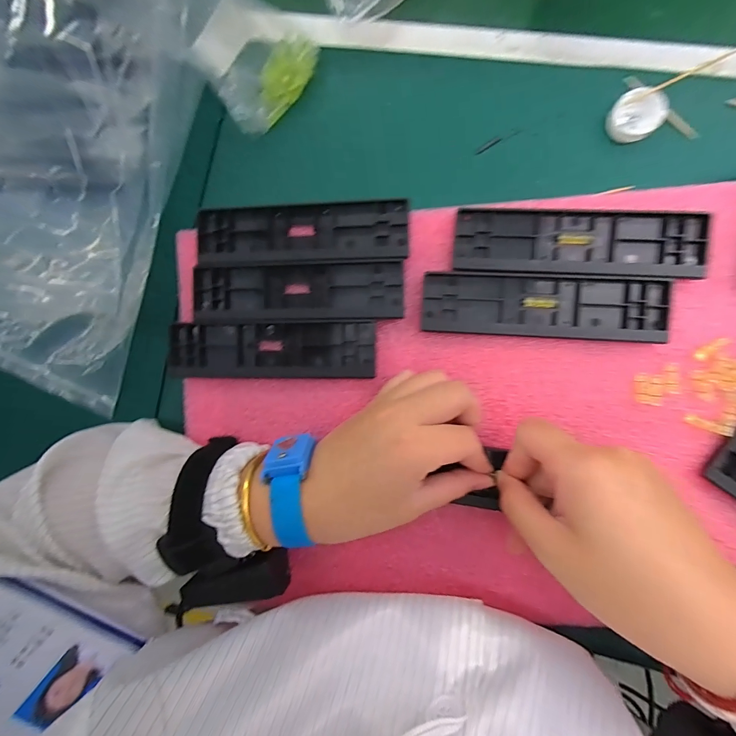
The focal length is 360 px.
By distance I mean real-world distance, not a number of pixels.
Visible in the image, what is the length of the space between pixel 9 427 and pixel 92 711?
26.7cm

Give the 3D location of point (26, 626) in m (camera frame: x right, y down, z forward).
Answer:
(-0.194, 0.147, 0.205)

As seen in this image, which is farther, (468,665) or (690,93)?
(690,93)

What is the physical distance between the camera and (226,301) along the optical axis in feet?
0.913

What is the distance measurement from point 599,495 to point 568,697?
0.114m

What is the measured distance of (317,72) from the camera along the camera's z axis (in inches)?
11.41

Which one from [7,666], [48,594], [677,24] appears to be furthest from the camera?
[677,24]

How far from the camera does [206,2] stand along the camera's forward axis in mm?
268

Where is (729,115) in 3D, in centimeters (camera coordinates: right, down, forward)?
(25.2, -17.6, 25.2)

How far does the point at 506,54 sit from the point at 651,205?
157 millimetres

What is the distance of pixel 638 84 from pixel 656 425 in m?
0.239

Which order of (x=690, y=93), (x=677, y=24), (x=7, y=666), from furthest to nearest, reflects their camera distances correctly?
(x=677, y=24)
(x=690, y=93)
(x=7, y=666)

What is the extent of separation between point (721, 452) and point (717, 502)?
3.4 cm

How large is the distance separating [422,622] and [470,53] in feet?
1.306

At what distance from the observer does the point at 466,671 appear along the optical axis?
0.656ft

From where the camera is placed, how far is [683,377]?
0.237m

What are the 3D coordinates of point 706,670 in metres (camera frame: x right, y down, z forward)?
(0.139, 0.124, 0.148)

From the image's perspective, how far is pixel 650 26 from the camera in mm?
316

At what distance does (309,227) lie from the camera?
26.6 centimetres

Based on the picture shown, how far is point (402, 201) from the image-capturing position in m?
0.255

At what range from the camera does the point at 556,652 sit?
0.207m

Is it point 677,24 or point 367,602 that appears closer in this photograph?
point 367,602

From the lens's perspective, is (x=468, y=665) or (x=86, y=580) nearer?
(x=468, y=665)
